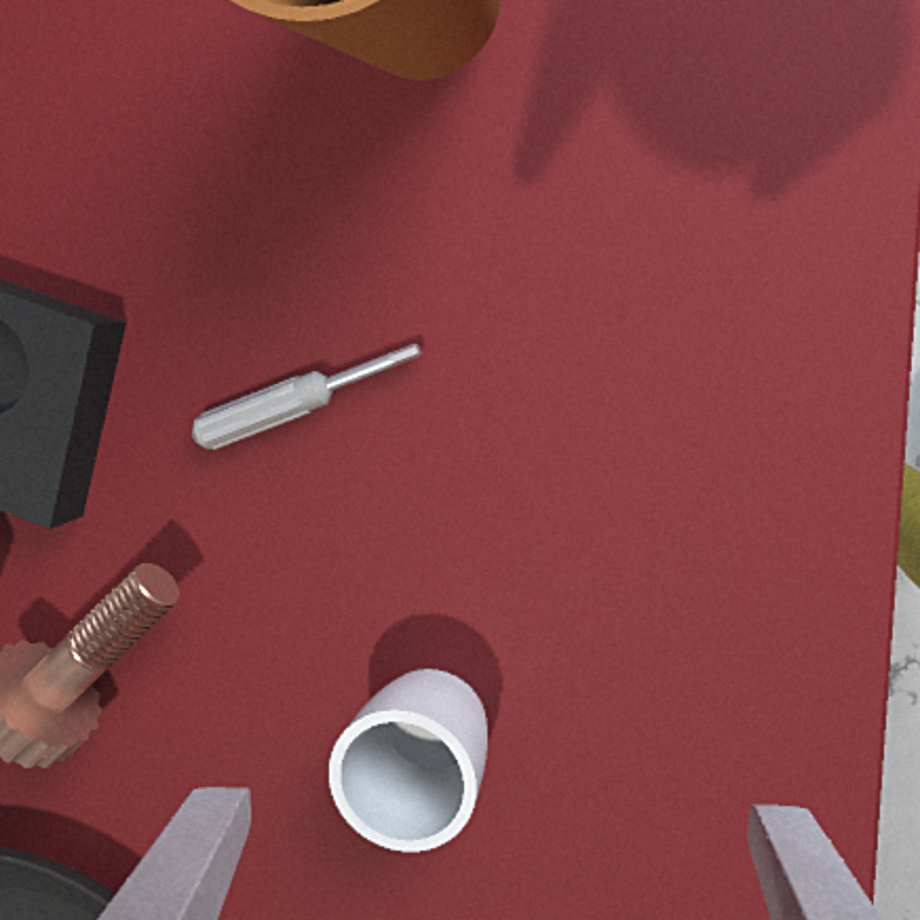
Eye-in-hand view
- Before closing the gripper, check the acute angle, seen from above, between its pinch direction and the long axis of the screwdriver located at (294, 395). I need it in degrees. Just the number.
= 22
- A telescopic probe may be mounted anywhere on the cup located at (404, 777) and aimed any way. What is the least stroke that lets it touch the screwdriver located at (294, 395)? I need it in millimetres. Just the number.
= 102
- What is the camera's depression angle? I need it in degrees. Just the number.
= 75
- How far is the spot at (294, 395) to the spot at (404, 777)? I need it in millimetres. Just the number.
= 148
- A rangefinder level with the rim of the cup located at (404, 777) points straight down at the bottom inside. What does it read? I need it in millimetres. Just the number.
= 42
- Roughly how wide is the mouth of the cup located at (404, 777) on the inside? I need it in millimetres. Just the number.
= 43
